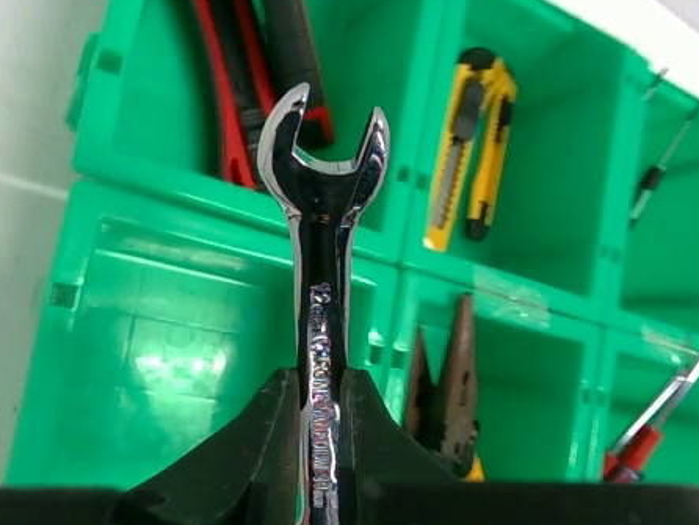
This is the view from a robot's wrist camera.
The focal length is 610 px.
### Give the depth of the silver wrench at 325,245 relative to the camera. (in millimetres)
134 millimetres

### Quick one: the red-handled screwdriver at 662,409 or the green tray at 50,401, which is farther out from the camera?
the red-handled screwdriver

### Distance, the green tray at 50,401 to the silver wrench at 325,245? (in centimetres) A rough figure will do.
10 centimetres

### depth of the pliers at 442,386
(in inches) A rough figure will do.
10 inches

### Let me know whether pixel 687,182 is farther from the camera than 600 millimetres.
no

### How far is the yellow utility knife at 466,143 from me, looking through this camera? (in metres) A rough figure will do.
0.34 metres

